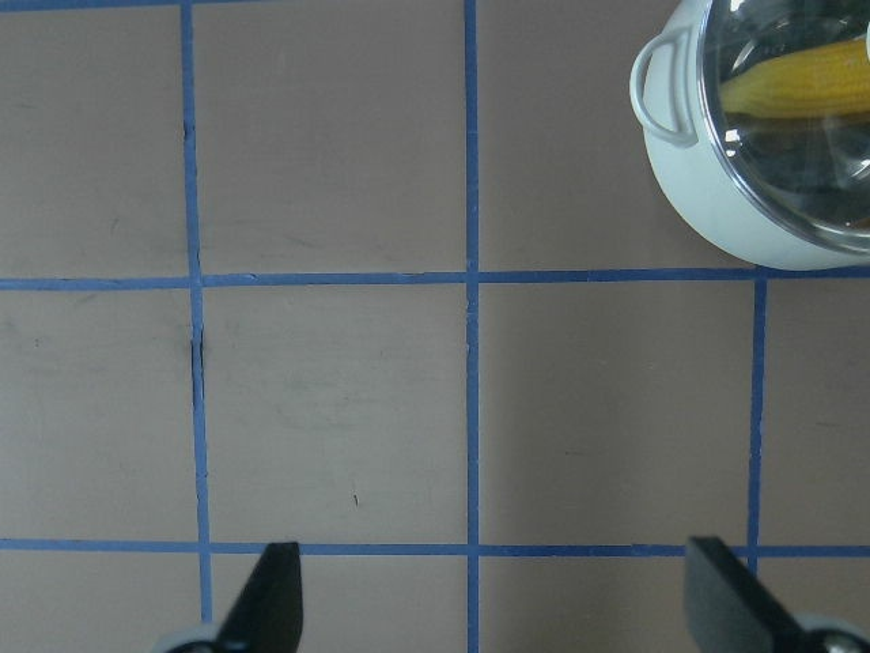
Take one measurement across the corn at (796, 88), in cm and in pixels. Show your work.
True span ≈ 4.4 cm
Endpoints: (791, 53), (800, 117)
Span in the image = √((800 - 791)² + (117 - 53)²) = 65 px
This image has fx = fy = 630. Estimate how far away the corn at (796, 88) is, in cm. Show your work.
Distance = focal length · true span / span in the image = 630 · 4.4 / 65 = 42.6 cm
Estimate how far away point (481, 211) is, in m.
0.53
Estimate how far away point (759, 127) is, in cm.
44.4
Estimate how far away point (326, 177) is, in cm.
53.5
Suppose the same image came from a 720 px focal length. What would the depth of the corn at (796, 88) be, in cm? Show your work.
Distance = focal length · true span / span in the image = 720 · 4.4 / 65 = 48.7 cm
